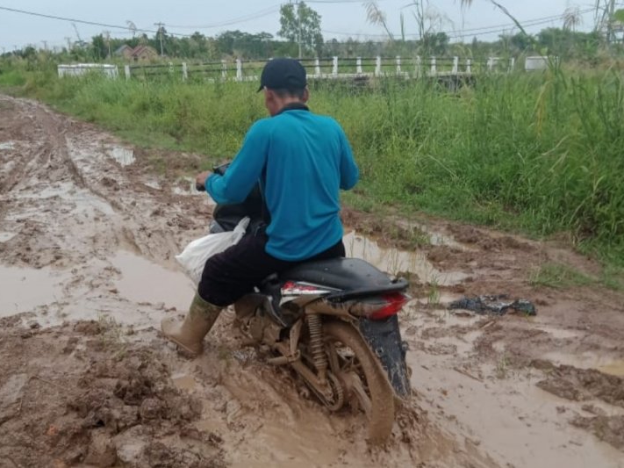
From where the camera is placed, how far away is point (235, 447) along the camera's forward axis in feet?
9.65

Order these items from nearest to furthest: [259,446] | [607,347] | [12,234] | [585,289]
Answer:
[259,446], [607,347], [585,289], [12,234]

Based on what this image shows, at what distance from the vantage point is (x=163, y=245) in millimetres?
6027

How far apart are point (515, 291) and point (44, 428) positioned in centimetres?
352

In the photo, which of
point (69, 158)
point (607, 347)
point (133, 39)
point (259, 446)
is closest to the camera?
point (259, 446)

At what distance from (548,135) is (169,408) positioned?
5.28m

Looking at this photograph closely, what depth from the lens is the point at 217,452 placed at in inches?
113

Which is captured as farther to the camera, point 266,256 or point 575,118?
point 575,118

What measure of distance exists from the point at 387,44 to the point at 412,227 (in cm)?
343

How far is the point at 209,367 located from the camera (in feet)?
12.1

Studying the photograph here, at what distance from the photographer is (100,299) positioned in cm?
473

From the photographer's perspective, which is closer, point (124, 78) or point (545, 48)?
point (545, 48)

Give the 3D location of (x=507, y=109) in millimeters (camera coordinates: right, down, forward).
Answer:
(2337, -1488, 7294)

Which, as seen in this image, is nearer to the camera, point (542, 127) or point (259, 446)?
point (259, 446)

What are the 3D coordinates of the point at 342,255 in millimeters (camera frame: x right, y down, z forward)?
(163, 112, 3249)

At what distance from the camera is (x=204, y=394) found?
3397 millimetres

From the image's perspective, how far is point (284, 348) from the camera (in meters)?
3.34

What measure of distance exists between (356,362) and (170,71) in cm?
1532

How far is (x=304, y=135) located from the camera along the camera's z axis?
2.91 metres

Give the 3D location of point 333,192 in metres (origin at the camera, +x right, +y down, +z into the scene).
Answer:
(0.11, -0.21, 3.11)

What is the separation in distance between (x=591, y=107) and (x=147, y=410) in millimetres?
5412

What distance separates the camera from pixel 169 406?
3141 millimetres

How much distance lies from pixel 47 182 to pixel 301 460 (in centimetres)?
688
